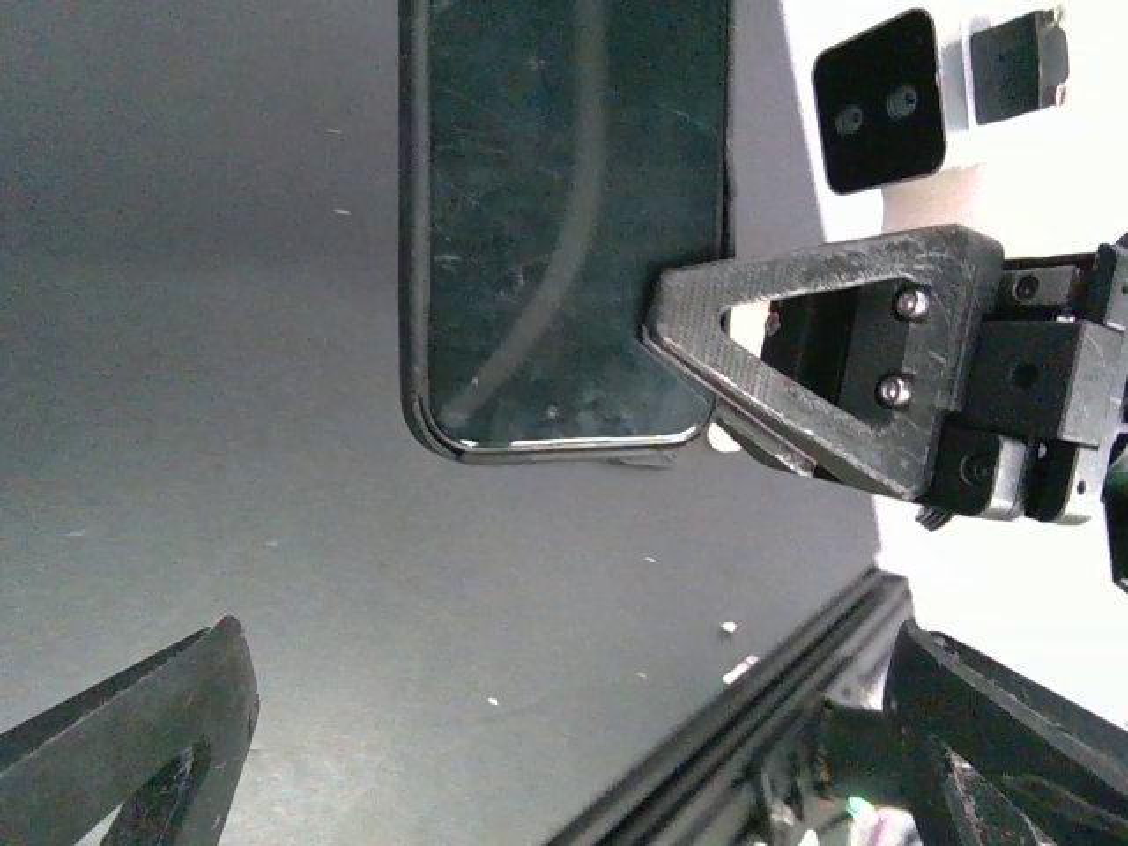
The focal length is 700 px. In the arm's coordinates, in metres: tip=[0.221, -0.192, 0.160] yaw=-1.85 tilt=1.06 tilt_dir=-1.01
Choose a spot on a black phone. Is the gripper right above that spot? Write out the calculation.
Black phone: at (561, 122)
Where the gripper would land: (155, 638)
Error right in the picture ≈ 0.014 m
Error up in the picture ≈ 0.106 m
Picture right, in the arm's axes = (cos(yaw), sin(yaw)) = (cos(-1.85), sin(-1.85)) = (-0.276, -0.961)
Picture up, in the arm's axes = (-sin(yaw), cos(yaw)) = (0.961, -0.276)
Move = error right × picture right + error up × picture up = 0.014 × (-0.276, -0.961) + 0.106 × (0.961, -0.276) = (0.098, -0.043) m
Target = tip + move = (0.221, -0.192) + (0.098, -0.043) = (0.319, -0.235) m
Distance to move = √(0.098² + (-0.043)²) = 0.107 m
Lined up (within 0.02 m)? 0.107 ≥ 0.02, so no
